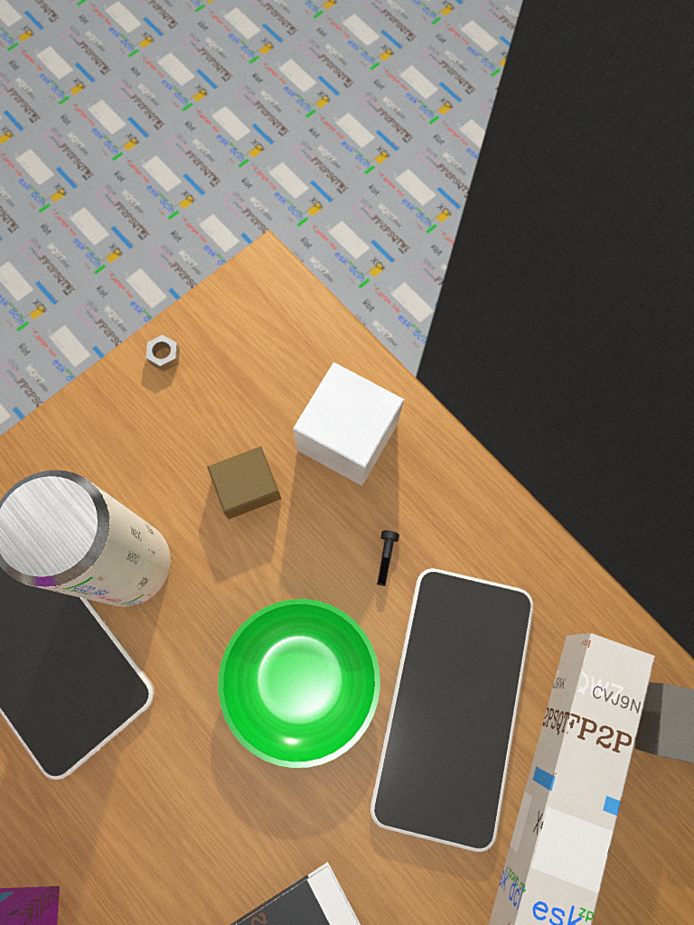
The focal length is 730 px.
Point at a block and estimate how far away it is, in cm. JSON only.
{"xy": [244, 482], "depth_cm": 44.2}
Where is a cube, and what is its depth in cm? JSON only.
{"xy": [347, 424], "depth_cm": 42.6}
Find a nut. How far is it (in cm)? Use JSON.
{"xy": [159, 345], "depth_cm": 48.4}
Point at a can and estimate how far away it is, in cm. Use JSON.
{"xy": [79, 541], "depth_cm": 32.0}
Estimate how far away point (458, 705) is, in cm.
42.4
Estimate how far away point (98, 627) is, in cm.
43.3
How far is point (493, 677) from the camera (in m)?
0.429
